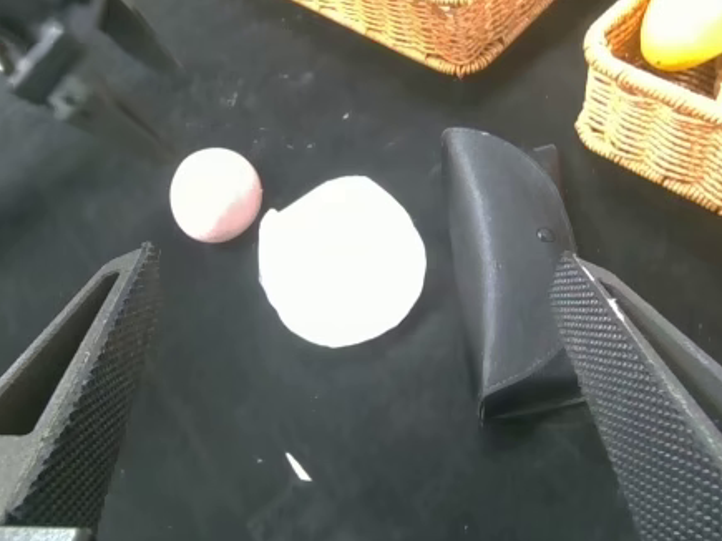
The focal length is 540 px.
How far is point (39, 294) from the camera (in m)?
0.449
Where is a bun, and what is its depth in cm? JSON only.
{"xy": [216, 193], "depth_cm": 37.7}
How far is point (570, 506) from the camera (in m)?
0.257
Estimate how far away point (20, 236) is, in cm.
49.1
